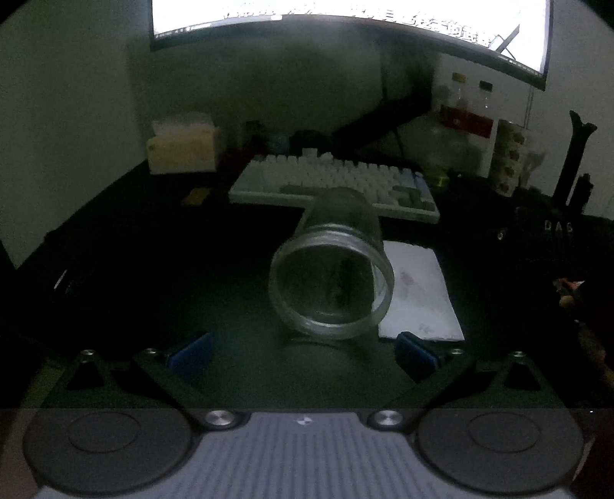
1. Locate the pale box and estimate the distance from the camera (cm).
(x=180, y=147), 46.6 cm
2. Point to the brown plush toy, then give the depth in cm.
not found
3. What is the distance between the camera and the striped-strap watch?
not in the image
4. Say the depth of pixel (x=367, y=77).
roughly 50.6 cm
